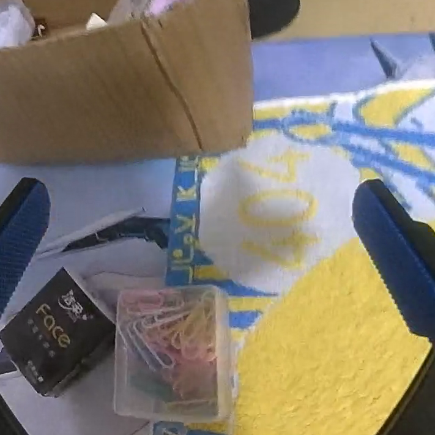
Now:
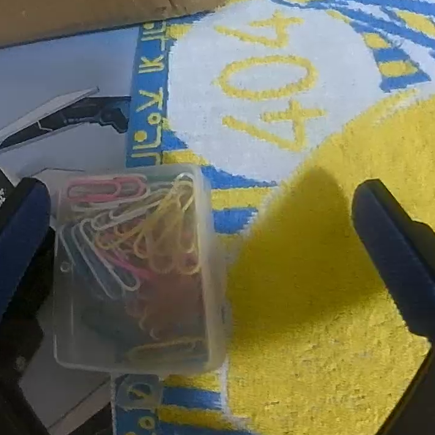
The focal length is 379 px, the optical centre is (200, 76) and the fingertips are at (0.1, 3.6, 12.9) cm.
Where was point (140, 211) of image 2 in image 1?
[177, 317]
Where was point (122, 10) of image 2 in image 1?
[159, 149]
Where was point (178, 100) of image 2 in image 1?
[207, 224]
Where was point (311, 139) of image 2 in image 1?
[307, 261]
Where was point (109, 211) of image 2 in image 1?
[154, 315]
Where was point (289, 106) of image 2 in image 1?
[292, 233]
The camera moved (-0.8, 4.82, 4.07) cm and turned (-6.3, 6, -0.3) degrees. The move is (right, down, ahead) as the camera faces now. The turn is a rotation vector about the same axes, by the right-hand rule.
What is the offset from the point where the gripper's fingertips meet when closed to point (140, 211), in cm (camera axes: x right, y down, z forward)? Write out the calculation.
Match in image 1: (177, 317)
Lens distortion: too large to triangulate
Depth by eye ≈ 11.1 cm
Right of the camera ≈ -1.9 cm
Down from the camera ≈ 4.2 cm
From the fingertips = (right, down, depth) - fingertips = (-1.9, 4.2, 11.1) - (0.1, 3.6, 12.9) = (-2.0, 0.6, -1.8) cm
Would closing now pinch that exact spot? yes
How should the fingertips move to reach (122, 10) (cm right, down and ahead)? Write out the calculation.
Match in image 1: (159, 149)
Lens distortion: small
Without the rotation = (159, 149) rotated by (6.3, -6, 0.3) degrees = (119, 107)
Parallax in y = 107 - 10 = 97 px
Pixels from centre = 107 - 76 = 31 px
Depth = (focal length · move down - pixels from centre · move ahead) / parallax = (379 · 4.82 - 31 · 4.07) / 97 = (1826.78 - 126.17) / 97 = 1700.61 / 97 = 17.5 cm
Right of the camera = (x - centre x) · depth / focal length = (122 - 200) · 17.5 / 379 = -3.6 cm
Down from the camera = (y - centre y) · depth / focal length = (10 - 76) · 17.5 / 379 = -3.0 cm
From the fingertips = (right, down, depth) - fingertips = (-3.6, -3.0, 17.5) - (0.1, 3.6, 12.9) = (-3.7, -6.6, 4.6) cm
Would closing now pinch that exact spot? no
